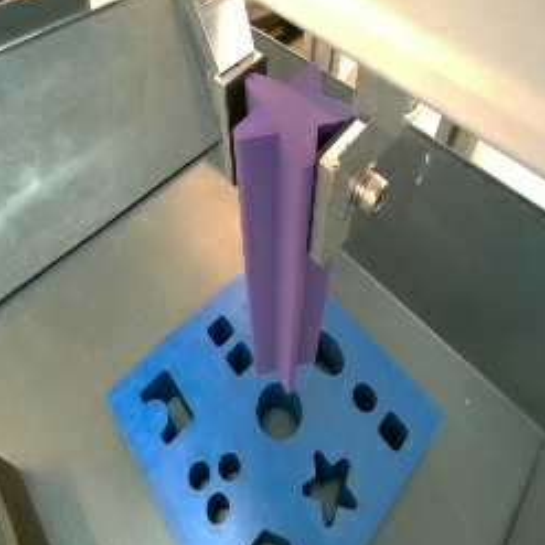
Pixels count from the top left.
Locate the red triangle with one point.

I'd need a view that shows the red triangle, and this one doesn't.

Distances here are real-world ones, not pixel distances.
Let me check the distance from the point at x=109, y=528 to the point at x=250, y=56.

Straight line: 13.4 inches.

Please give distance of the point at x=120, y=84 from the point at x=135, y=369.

Approximately 13.3 inches.

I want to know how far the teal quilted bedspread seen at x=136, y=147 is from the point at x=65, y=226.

I can't see the teal quilted bedspread here.

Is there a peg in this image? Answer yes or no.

Yes

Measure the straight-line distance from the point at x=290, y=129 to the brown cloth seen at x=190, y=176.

I don't see a brown cloth.

